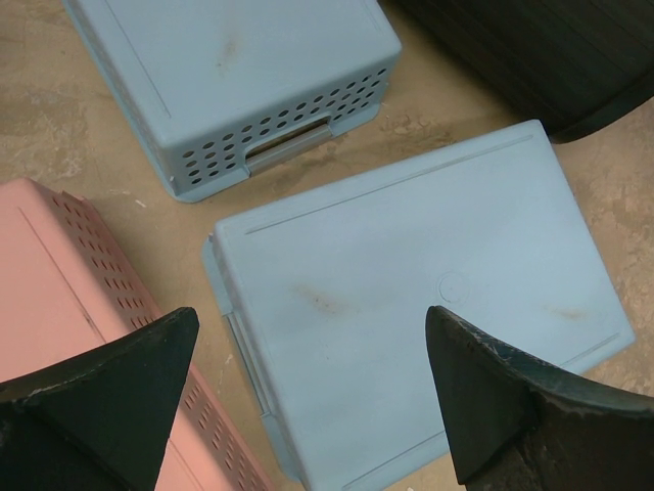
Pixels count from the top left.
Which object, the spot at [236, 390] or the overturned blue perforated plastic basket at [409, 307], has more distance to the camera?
the spot at [236, 390]
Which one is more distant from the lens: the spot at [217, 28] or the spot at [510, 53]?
the spot at [510, 53]
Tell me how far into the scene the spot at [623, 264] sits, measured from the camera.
around 414 millimetres
